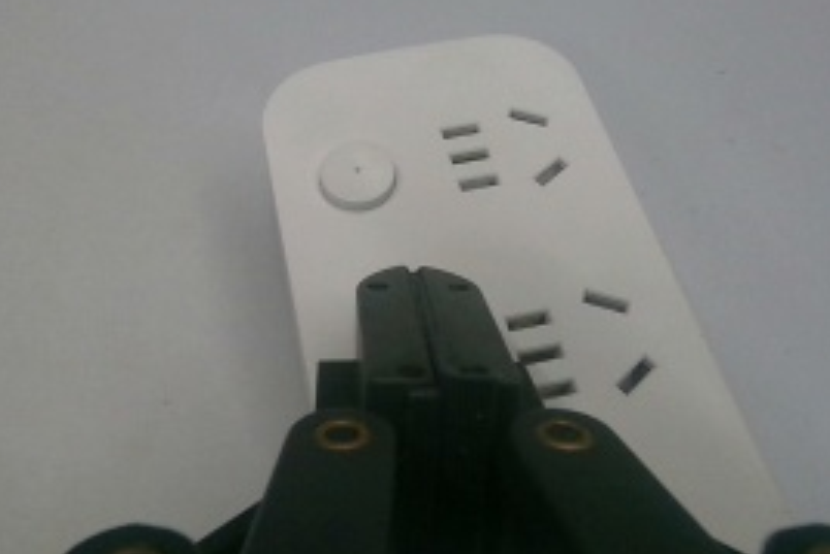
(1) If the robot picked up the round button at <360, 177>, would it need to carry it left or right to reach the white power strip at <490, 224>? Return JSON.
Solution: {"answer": "right"}
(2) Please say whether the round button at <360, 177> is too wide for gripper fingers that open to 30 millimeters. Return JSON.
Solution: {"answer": false}
